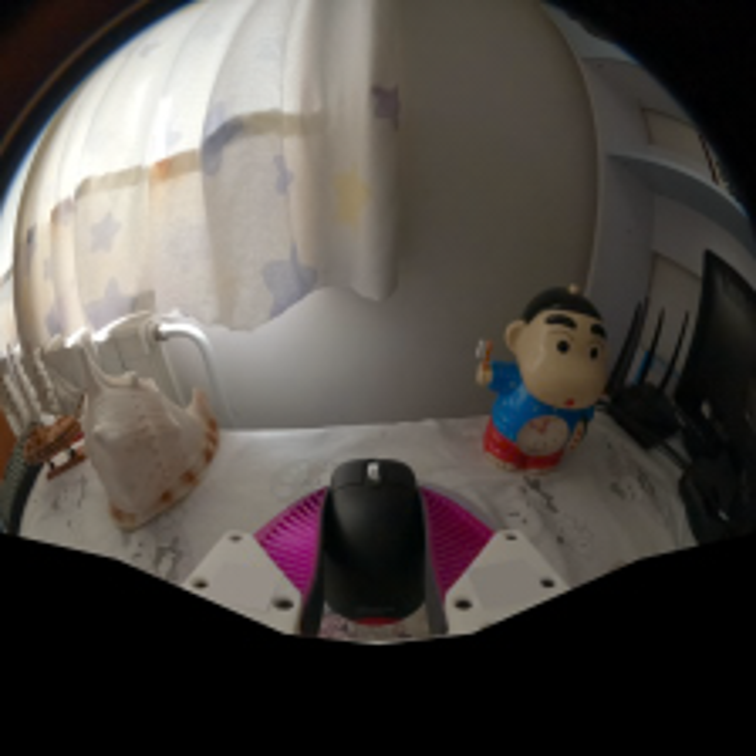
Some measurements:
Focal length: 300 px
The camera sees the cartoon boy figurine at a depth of 0.254m.
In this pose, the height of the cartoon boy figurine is 0.215m.
